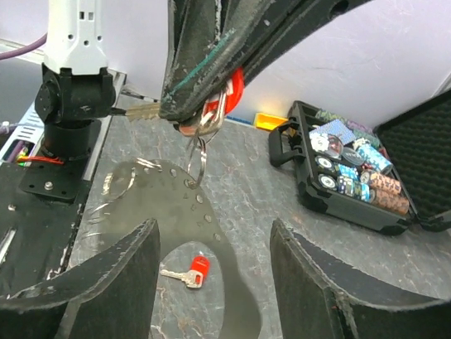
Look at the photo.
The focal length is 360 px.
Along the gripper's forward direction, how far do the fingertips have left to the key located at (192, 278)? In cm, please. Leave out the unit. 10.7
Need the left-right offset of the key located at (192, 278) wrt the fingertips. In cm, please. 3.1 left
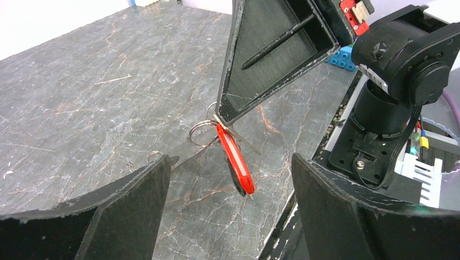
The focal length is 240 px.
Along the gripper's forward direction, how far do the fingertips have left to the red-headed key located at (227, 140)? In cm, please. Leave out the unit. 1.1
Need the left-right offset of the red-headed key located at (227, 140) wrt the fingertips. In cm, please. 0.2 left
